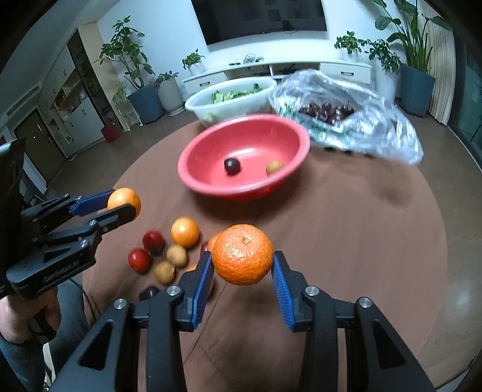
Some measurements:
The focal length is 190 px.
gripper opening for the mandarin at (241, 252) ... 1.5 inches
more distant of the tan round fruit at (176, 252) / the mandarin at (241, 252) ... The tan round fruit
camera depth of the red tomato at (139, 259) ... 8.2 inches
